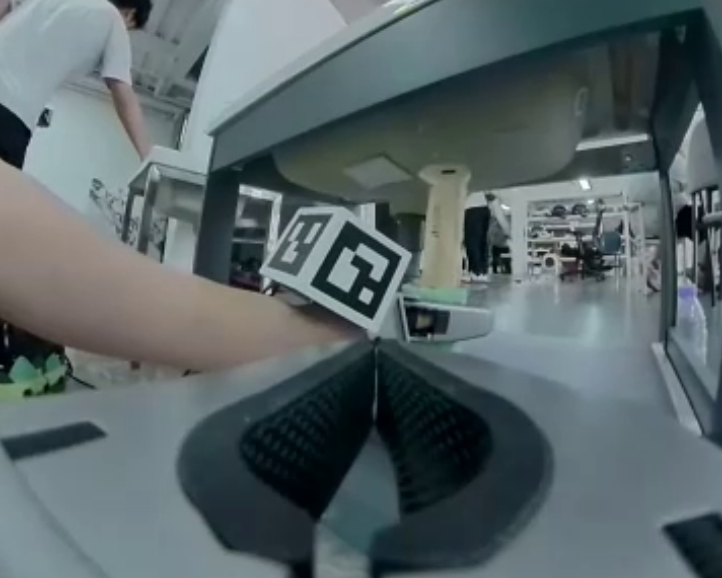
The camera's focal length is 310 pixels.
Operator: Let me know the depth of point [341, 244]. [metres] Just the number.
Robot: 0.202
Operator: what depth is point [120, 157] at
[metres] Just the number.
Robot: 3.474
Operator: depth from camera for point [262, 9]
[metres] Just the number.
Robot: 1.442
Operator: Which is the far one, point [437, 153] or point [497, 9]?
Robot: point [437, 153]
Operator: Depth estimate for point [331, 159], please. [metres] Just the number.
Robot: 0.374
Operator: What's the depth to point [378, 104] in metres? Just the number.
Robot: 0.215
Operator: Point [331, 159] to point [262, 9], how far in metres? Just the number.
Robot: 2.065
